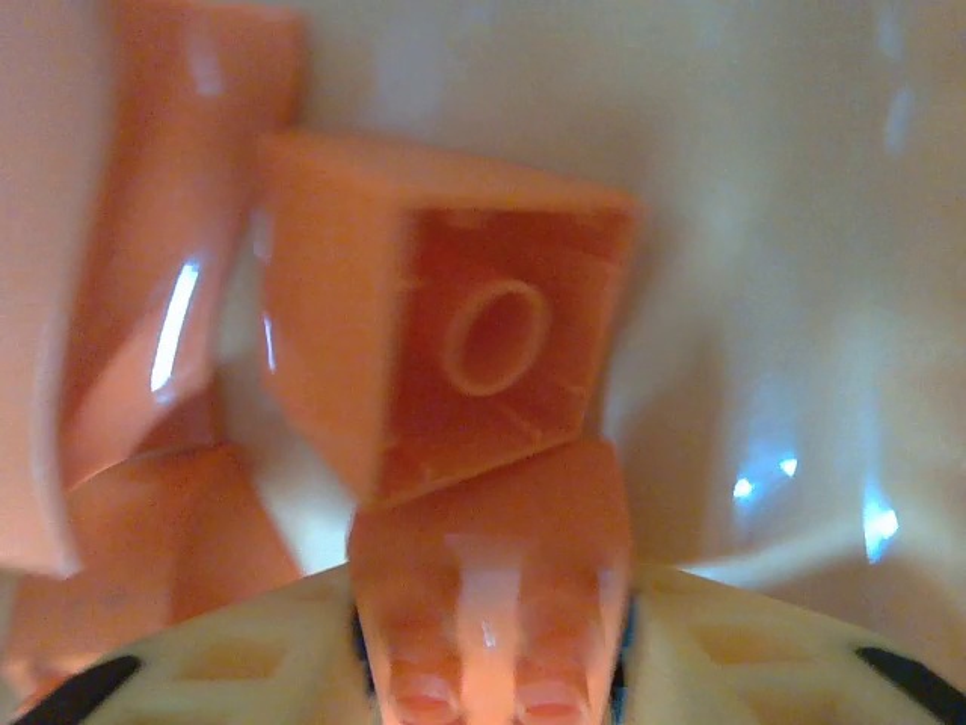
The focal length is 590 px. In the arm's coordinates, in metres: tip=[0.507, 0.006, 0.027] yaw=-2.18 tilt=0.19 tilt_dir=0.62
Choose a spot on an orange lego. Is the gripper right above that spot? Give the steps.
Orange lego: at (444, 283)
Spot straight below the gripper: (494, 586)
Error right in the picture ≈ -0.003 m
Error up in the picture ≈ 0.053 m
Picture right, in the arm's axes = (cos(yaw), sin(yaw)) = (cos(-2.18), sin(-2.18)) = (-0.572, -0.820)
Picture up, in the arm's axes = (-sin(yaw), cos(yaw)) = (0.820, -0.572)
Move = error right × picture right + error up × picture up = -0.003 × (-0.572, -0.820) + 0.053 × (0.820, -0.572) = (0.045, -0.028) m
Target = tip + move = (0.507, 0.006) + (0.045, -0.028) = (0.552, -0.022) m
Length of the move = √(0.045² + (-0.028)²) = 0.053 m
Lined up (within 0.02 m)? 0.053 ≥ 0.02, so no
